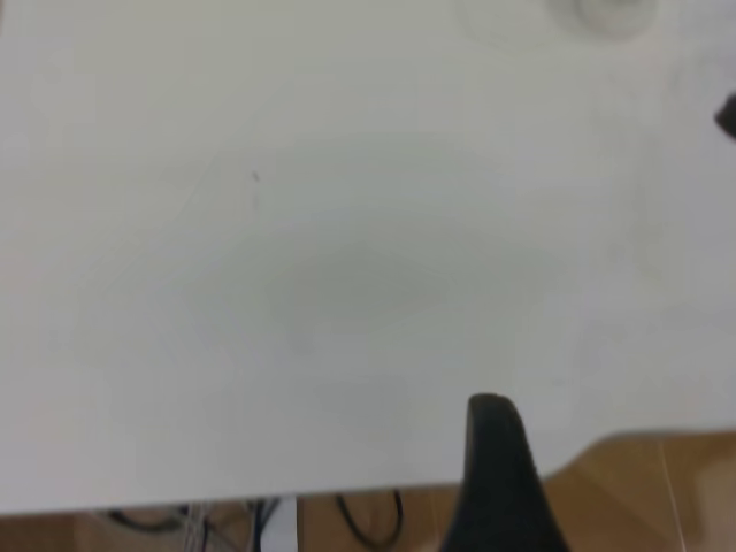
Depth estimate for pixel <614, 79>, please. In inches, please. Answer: Roughly 22.1 in from the viewpoint.
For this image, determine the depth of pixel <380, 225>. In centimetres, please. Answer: I'd estimate 52.0 cm.
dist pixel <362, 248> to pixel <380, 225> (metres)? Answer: About 0.023 m, straight-line.
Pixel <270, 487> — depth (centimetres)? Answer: Somewhere near 45.4 cm.
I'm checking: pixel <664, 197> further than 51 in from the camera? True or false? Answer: false
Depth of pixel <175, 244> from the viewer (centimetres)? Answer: It's roughly 51.8 cm from the lens.
